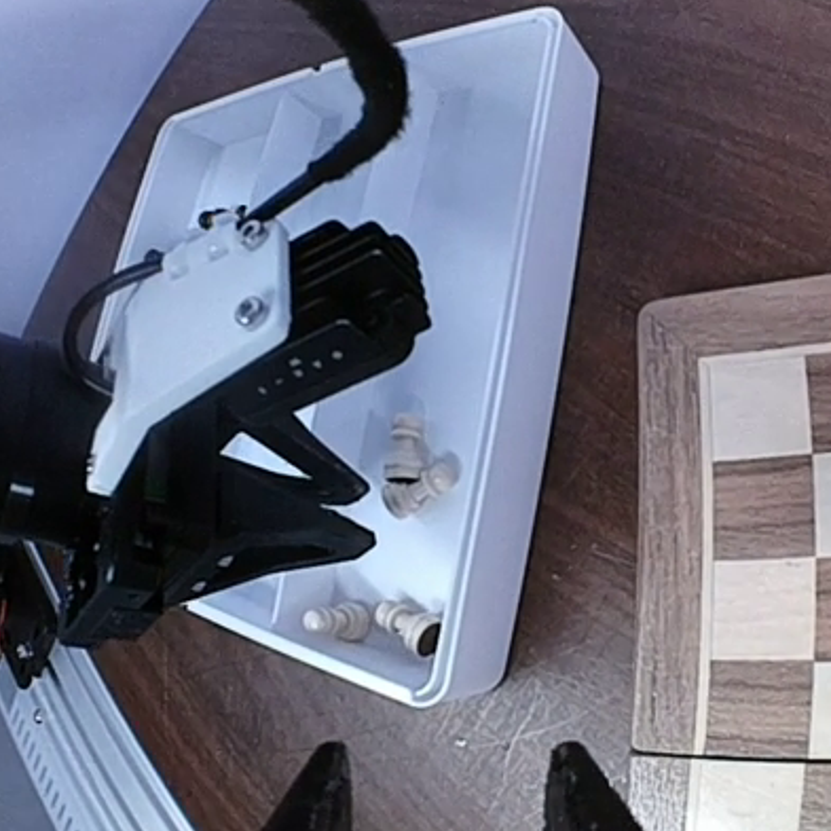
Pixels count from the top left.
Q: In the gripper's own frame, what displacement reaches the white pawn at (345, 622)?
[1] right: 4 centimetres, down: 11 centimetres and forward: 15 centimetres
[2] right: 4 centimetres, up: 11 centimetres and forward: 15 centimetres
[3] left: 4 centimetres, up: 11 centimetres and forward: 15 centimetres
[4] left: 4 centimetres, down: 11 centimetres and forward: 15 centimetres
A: [4] left: 4 centimetres, down: 11 centimetres and forward: 15 centimetres
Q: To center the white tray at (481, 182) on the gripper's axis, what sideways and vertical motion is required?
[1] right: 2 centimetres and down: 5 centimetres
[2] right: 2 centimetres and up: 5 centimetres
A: [2] right: 2 centimetres and up: 5 centimetres
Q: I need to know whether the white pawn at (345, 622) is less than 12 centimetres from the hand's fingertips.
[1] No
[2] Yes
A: [1] No
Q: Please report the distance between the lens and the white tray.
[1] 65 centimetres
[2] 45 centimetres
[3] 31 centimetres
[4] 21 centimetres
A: [3] 31 centimetres
